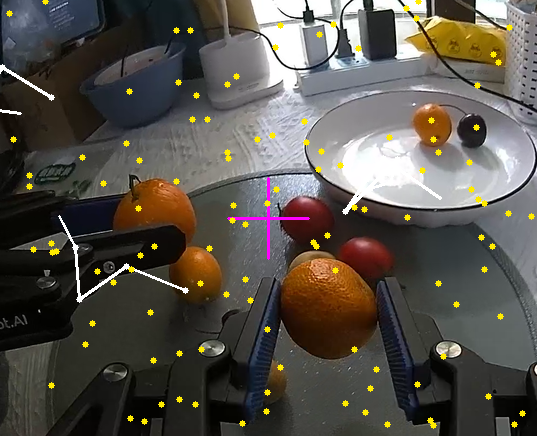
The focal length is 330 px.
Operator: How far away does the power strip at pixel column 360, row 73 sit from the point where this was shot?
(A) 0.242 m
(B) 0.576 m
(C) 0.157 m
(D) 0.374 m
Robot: (D) 0.374 m
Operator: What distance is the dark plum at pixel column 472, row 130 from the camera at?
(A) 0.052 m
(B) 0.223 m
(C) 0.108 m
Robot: (B) 0.223 m
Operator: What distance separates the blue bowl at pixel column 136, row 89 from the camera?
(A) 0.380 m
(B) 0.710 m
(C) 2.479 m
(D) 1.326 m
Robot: (A) 0.380 m
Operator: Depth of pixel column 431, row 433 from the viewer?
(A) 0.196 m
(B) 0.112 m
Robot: (B) 0.112 m
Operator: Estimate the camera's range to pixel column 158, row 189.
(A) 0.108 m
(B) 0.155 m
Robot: (B) 0.155 m
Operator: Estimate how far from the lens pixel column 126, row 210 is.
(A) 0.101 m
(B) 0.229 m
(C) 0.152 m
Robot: (C) 0.152 m
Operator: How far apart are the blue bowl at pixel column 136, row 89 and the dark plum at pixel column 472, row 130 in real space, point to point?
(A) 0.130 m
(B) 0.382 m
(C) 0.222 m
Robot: (B) 0.382 m
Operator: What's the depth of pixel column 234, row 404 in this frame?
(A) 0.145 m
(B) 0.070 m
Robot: (B) 0.070 m
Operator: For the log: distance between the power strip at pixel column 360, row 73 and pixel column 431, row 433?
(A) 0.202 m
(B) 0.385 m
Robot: (B) 0.385 m
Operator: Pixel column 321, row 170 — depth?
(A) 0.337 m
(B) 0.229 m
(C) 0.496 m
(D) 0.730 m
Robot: (B) 0.229 m
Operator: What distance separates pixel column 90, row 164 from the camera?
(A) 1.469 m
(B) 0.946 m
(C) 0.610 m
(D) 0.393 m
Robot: (D) 0.393 m
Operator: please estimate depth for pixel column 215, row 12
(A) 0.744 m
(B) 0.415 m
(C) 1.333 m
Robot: (B) 0.415 m
